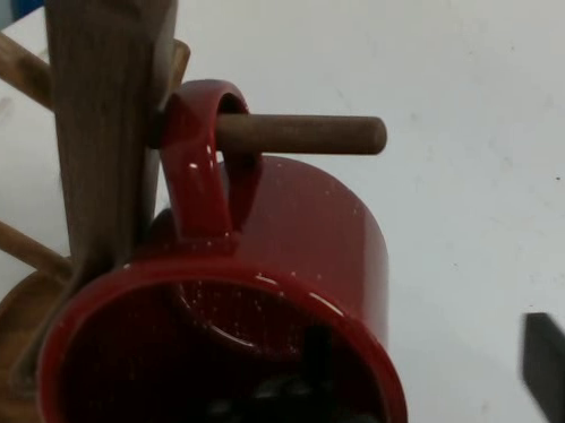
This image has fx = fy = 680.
- Give me the longest visible dimension of the wooden peg. I need it in m.
- I'd put the wooden peg at 0.043 metres.
